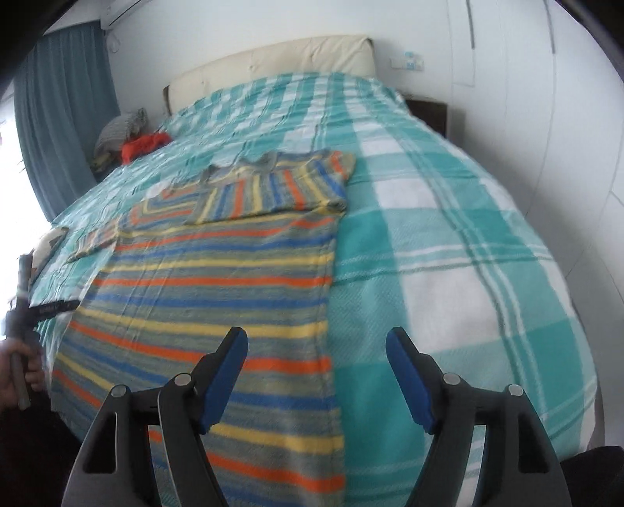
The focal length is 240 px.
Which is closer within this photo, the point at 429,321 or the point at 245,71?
the point at 429,321

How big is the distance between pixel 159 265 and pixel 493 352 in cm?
34.9

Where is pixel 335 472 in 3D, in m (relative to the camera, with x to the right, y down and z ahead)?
(0.012, 0.120, 0.104)

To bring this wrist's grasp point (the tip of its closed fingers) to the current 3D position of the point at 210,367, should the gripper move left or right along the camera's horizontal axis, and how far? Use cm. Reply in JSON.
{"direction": "left", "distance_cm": 4.0}

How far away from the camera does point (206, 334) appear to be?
0.594ft

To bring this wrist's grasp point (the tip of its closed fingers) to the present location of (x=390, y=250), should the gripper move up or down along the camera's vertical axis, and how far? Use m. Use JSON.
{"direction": "up", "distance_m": 0.053}

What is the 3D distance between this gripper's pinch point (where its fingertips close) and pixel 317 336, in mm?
41

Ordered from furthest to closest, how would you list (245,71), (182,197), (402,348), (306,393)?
(245,71)
(182,197)
(306,393)
(402,348)

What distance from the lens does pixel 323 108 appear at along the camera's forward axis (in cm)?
87.1

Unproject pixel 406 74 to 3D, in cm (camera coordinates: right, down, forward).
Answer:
(66.9, -141.3, 122.8)

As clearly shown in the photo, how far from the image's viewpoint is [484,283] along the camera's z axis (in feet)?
0.552

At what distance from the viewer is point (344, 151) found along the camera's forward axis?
0.391m

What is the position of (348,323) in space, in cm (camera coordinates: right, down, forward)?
(2.5, 4.0, 17.2)

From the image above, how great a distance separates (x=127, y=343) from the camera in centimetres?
18.0

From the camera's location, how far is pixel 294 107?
95.4cm

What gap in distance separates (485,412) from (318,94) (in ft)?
4.533

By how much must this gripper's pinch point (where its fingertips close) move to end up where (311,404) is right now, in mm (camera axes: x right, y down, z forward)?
(-4, 49, 6)

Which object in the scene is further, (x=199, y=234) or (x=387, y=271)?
(x=199, y=234)

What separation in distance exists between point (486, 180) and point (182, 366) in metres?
0.439

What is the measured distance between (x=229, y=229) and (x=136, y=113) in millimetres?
2433

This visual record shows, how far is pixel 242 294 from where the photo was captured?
0.206 meters

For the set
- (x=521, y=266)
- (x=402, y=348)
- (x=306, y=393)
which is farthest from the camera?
(x=521, y=266)

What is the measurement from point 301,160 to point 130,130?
2.263 m

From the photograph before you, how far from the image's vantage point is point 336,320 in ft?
0.575

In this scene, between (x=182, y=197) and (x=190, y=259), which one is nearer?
(x=190, y=259)

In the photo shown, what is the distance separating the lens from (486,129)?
3.130ft

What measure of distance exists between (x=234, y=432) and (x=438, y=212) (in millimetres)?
279
